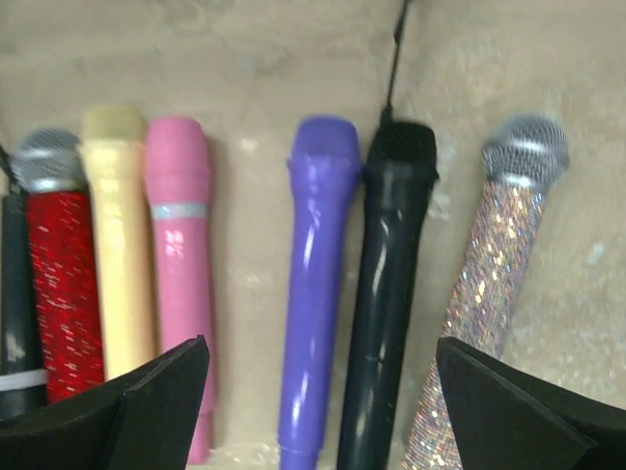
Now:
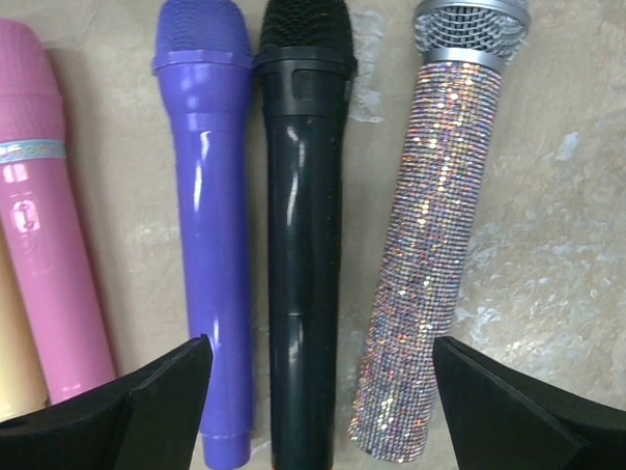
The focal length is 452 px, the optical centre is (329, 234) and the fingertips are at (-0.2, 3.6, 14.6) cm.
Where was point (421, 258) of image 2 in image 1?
[475, 326]
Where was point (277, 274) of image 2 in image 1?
[360, 327]
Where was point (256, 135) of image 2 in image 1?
[355, 219]
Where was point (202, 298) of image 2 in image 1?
[299, 340]
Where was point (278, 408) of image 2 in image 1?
[346, 435]
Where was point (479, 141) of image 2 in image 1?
[526, 242]
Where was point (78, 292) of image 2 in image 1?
[202, 321]
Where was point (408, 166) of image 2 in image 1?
[471, 256]
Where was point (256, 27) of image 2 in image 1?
[365, 141]
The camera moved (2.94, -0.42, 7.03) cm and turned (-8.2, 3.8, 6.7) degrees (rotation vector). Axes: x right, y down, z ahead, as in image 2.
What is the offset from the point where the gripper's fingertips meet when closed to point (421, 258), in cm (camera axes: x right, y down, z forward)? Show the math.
In image 1: (475, 326)
Lens distortion: small
Without the rotation = (475, 326) rotated by (8.2, -3.8, -6.7) degrees = (446, 244)
Shift in x = 446 − 421 = 25 px
Pixels from centre = 446 − 329 = 117 px
Depth = (focal length × move right − pixels from centre × move ahead) ÷ shift = (452 × 2.94 − 117 × 7.03) ÷ 25 = (1328.88 − 822.51) ÷ 25 = 506.37 ÷ 25 = 20.3 cm
Right of the camera = (x − centre x) × depth ÷ focal length = (421 − 329) × 20.3 ÷ 452 = 4.1 cm
Down from the camera = (y − centre y) × depth ÷ focal length = (258 − 234) × 20.3 ÷ 452 = 1.1 cm
Offset = (right, down, depth) − fingertips = (4.1, 1.1, 20.3) − (-0.2, 3.6, 14.6) = (4.3, -2.5, 5.7) cm
Between the fingers? no
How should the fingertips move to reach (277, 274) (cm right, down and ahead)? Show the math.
In image 1: (360, 327)
Lens distortion: small
Without the rotation = (360, 327) rotated by (8.2, -3.8, -6.7) degrees = (336, 259)
Shift in x = 336 − 277 = 59 px
Pixels from centre = 336 − 329 = 7 px
Depth = (focal length × move right − pixels from centre × move ahead) ÷ shift = (452 × 2.94 − 7 × 7.03) ÷ 59 = (1328.88 − 49.21) ÷ 59 = 1279.67 ÷ 59 = 21.7 cm
Right of the camera = (x − centre x) × depth ÷ focal length = (277 − 329) × 21.7 ÷ 452 = -2.5 cm
Down from the camera = (y − centre y) × depth ÷ focal length = (274 − 234) × 21.7 ÷ 452 = 1.9 cm
Offset = (right, down, depth) − fingertips = (-2.5, 1.9, 21.7) − (-0.2, 3.6, 14.6) = (-2.3, -1.7, 7.1) cm
Between the fingers? no
